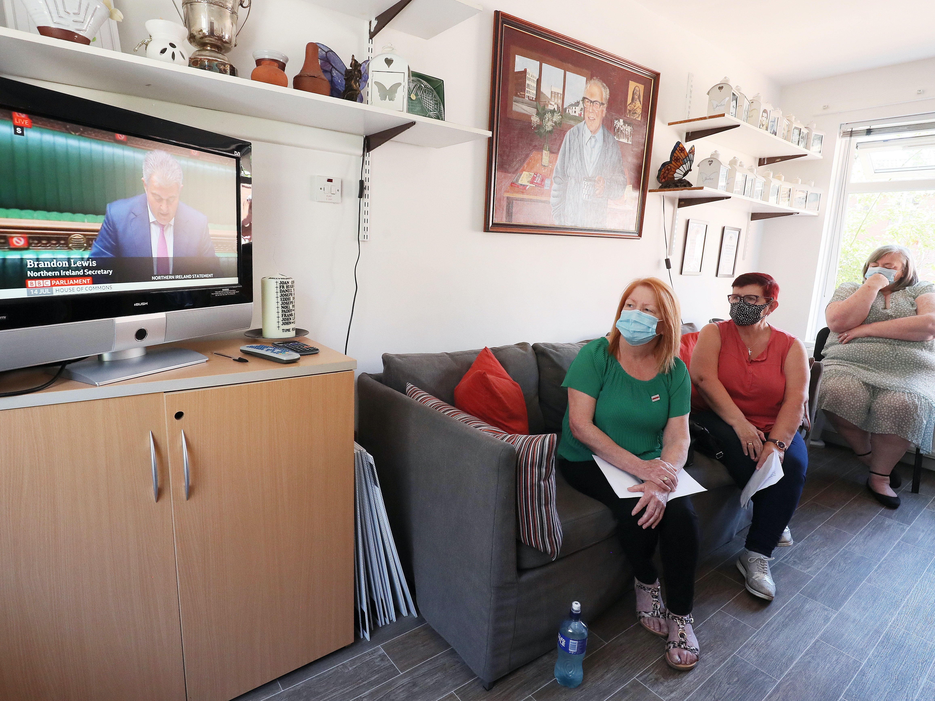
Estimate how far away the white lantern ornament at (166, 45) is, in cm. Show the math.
Edge pixels: (166, 20), (167, 61)
True size across the view ≈ 10.1 cm
Size in pixels = √((167 − 166)² + (61 − 20)²) = 41 px
Focal length ≈ 520 px
Distance = focal length × true size / size in pixels = 520 × 10.1 / 41 = 128.1 cm
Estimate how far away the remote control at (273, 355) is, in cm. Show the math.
Edge pixels: (241, 346), (298, 359)
True size across the view ≈ 16.1 cm
Size in pixels = √((298 − 241)² + (359 − 346)²) = 58 px
Distance = focal length × true size / size in pixels = 520 × 16.1 / 58 = 144.3 cm
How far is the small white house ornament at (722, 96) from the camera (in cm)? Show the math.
Edge pixels: (724, 77), (724, 113)
True size across the view ≈ 20.9 cm
Size in pixels = 113 − 77 = 36 px
Distance = focal length × true size / size in pixels = 520 × 20.9 / 36 = 301.9 cm
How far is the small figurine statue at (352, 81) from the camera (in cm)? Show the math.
Edge pixels: (352, 55), (345, 99)
True size across the view ≈ 14.5 cm
Size in pixels = √((352 − 345)² + (99 − 55)²) = 45 px
Distance = focal length × true size / size in pixels = 520 × 14.5 / 45 = 167.6 cm
